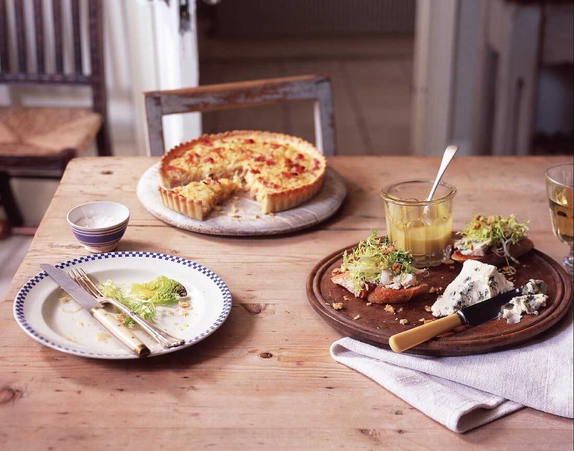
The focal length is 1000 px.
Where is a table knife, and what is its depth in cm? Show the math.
Pixel: (454, 321)
Edge pixels: (390, 345), (521, 295)
Apparent span = sqrt((521 - 390)^2 + (345 - 295)^2) = 140 px
Real span: about 15.9 cm
Distance = focal length * real span / apparent span = 1000 * 15.9 / 140 = 113.6 cm
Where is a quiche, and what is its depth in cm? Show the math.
Pixel: (240, 169)
Edge pixels: (160, 177), (326, 165)
Apparent span = sqrt((326 - 160)^2 + (177 - 165)^2) = 166 px
Real span: about 25.7 cm
Distance = focal length * real span / apparent span = 1000 * 25.7 / 166 = 154.8 cm
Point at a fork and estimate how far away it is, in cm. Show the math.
Pixel: (132, 315)
Edge pixels: (69, 272), (177, 346)
Apparent span = sqrt((177 - 69)^2 + (346 - 272)^2) = 131 px
Real span: about 15.0 cm
Distance = focal length * real span / apparent span = 1000 * 15.0 / 131 = 114.5 cm
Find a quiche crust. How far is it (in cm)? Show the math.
Pixel: (259, 192)
Edge pixels: (159, 175), (325, 169)
Apparent span = sqrt((325 - 159)^2 + (175 - 169)^2) = 166 px
Real span: about 25.3 cm
Distance = focal length * real span / apparent span = 1000 * 25.3 / 166 = 152.4 cm
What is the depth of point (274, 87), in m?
1.834
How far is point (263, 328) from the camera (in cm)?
119.5
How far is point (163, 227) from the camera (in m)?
1.443
